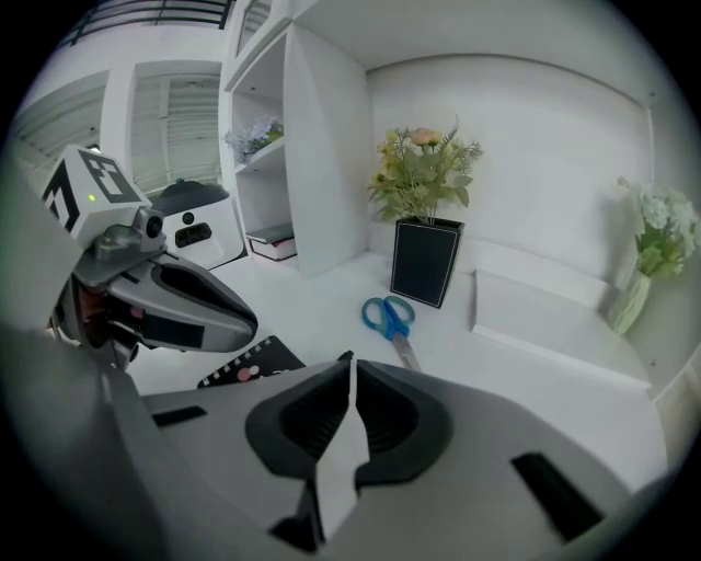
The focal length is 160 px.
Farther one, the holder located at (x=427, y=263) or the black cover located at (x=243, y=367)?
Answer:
the holder
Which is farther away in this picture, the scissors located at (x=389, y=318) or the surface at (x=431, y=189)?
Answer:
the surface at (x=431, y=189)
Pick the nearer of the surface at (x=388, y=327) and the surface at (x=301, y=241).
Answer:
the surface at (x=388, y=327)
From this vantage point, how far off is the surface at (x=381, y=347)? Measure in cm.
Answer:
17.7 centimeters
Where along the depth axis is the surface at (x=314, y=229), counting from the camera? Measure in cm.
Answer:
30.2 centimeters
